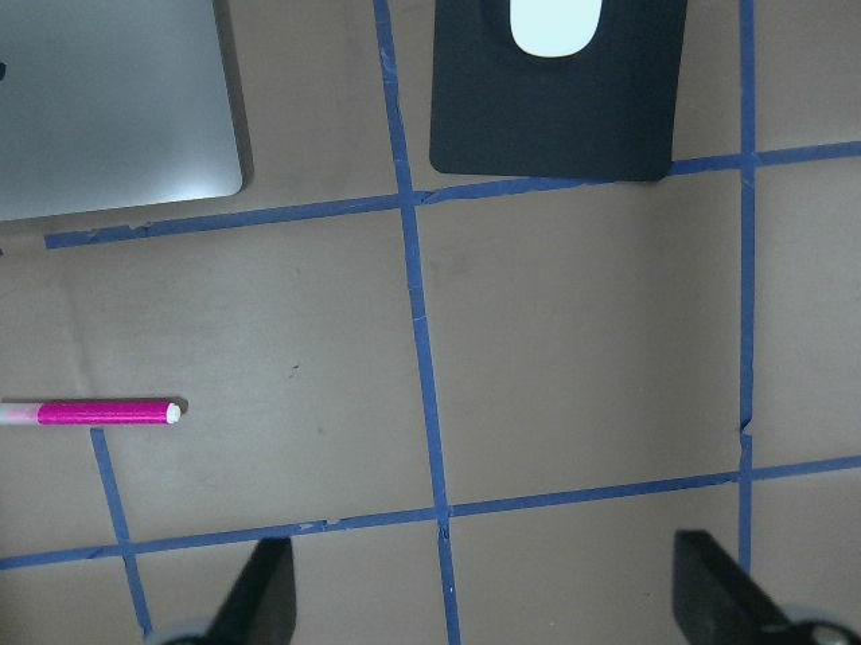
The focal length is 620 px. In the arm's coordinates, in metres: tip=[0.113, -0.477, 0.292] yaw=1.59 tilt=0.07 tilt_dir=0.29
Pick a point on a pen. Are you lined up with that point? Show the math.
Pen: at (93, 413)
Where the gripper would land: (443, 336)
Gap right in the picture ≈ -0.252 m
Gap up in the picture ≈ -0.049 m
Picture right, in the arm's axes = (cos(yaw), sin(yaw)) = (cos(1.59), sin(1.59)) = (-0.019, 1.000)
Picture up, in the arm's axes = (-sin(yaw), cos(yaw)) = (-1.000, -0.019)
Move = gap right · picture right + gap up · picture up = -0.252 · (-0.019, 1.000) + (-0.049) · (-1.000, -0.019) = (0.054, -0.251) m
New position = tip + move = (0.113, -0.477) + (0.054, -0.251) = (0.167, -0.728) m
Length of the move = √(0.054² + (-0.251)²) = 0.257 m
Lined up (within 0.02 m)? 0.257 ≥ 0.02, so no
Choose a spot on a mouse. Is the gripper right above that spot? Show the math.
Mouse: at (556, 23)
Where the gripper would land: (443, 336)
Gap right in the picture ≈ 0.074 m
Gap up in the picture ≈ 0.209 m
Picture right, in the arm's axes = (cos(yaw), sin(yaw)) = (cos(1.59), sin(1.59)) = (-0.019, 1.000)
Picture up, in the arm's axes = (-sin(yaw), cos(yaw)) = (-1.000, -0.019)
Move = gap right · picture right + gap up · picture up = 0.074 · (-0.019, 1.000) + 0.209 · (-1.000, -0.019) = (-0.210, 0.070) m
New position = tip + move = (0.113, -0.477) + (-0.210, 0.070) = (-0.097, -0.407) m
Length of the move = √((-0.210)² + 0.070²) = 0.221 m
Lined up (within 0.02 m)? 0.221 ≥ 0.02, so no
